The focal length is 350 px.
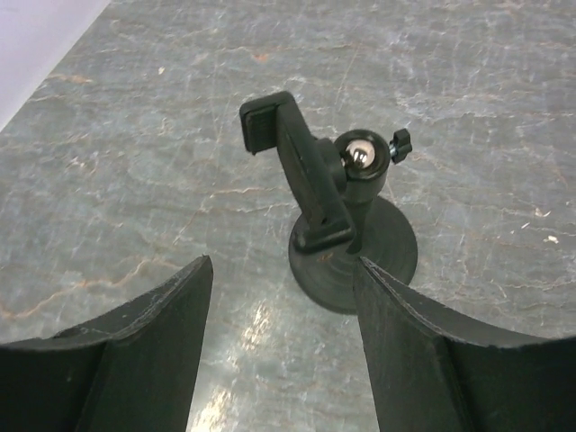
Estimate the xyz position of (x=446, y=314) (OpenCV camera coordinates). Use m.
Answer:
(0.040, 0.024, 0.086)

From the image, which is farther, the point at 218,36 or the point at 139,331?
the point at 218,36

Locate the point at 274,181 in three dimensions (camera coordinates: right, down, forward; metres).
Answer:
(-0.012, -0.036, 0.355)

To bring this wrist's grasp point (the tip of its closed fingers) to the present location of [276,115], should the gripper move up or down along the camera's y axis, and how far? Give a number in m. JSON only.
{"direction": "up", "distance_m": 0.066}

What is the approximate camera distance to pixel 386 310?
0.10 m

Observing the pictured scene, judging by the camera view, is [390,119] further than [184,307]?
Yes

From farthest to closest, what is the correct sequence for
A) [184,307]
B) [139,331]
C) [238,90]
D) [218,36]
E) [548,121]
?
[218,36]
[238,90]
[548,121]
[184,307]
[139,331]

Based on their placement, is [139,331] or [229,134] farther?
[229,134]

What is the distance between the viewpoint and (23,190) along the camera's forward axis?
398mm

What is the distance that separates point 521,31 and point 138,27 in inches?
18.30

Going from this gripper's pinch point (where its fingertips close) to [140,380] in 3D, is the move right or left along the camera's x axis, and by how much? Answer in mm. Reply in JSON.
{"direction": "left", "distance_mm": 31}

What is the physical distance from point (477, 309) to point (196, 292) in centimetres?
25.4

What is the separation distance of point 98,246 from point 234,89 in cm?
22.6

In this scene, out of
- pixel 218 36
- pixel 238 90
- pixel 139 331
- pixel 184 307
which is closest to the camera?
pixel 139 331

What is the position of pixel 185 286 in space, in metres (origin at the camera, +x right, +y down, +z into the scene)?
(-0.032, 0.022, 0.113)

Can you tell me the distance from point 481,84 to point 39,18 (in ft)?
1.86

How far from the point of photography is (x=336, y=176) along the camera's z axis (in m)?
0.15

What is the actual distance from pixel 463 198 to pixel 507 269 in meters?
0.07

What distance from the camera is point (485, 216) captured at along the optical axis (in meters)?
0.31

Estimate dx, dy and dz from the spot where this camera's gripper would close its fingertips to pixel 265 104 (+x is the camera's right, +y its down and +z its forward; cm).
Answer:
(-0.7, -7.0, 0.6)

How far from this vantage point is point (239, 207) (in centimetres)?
35.0

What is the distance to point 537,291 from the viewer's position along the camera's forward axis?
0.28 m

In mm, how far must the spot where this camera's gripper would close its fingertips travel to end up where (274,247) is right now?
182

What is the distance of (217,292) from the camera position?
324 millimetres

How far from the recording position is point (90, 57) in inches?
18.11

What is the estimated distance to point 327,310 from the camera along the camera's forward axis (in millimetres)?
304

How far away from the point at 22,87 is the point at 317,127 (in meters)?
0.40
